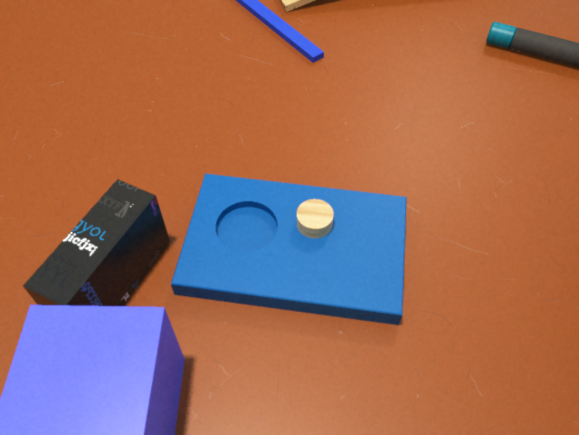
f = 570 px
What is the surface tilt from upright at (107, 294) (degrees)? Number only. 0
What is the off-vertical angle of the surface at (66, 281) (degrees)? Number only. 90
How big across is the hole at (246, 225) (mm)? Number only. 28
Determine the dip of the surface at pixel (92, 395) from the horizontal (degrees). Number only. 0
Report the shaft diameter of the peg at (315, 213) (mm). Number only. 16
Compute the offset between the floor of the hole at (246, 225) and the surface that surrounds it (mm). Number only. 4
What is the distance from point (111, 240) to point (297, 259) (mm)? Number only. 77
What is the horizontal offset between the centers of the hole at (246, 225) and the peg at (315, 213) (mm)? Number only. 30
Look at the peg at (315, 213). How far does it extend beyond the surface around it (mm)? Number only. 7
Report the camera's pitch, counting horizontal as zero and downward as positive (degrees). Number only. 54
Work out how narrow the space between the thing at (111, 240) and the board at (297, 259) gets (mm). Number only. 9
